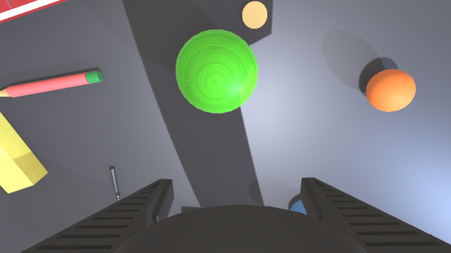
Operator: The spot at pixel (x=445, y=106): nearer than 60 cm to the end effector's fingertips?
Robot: yes
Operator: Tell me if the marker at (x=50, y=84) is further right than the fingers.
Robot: no
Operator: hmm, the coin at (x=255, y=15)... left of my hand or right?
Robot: right
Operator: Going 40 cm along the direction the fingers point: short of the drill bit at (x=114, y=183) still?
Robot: no
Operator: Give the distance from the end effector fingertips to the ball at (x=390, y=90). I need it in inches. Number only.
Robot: 7.6
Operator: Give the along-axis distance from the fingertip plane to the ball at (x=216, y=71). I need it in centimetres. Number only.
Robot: 8.8
